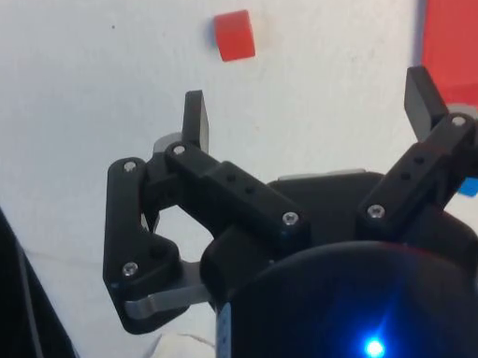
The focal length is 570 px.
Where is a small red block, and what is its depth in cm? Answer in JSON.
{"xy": [233, 29], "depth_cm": 47.3}
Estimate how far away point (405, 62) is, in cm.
51.8
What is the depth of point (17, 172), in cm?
61.0
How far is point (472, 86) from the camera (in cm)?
52.5
